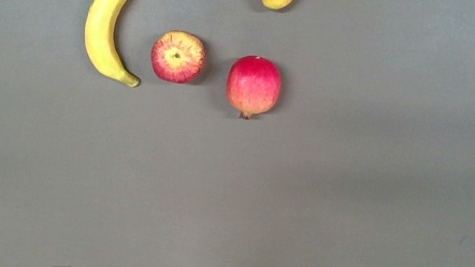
(1) What's the actual width across the apple, in millimeters?
Solution: My estimate is 71 millimetres.
(2) In the actual world, the apple at x=177, y=58 is how far from the banana at x=112, y=13, in millimeters?
Solution: roughly 119 millimetres
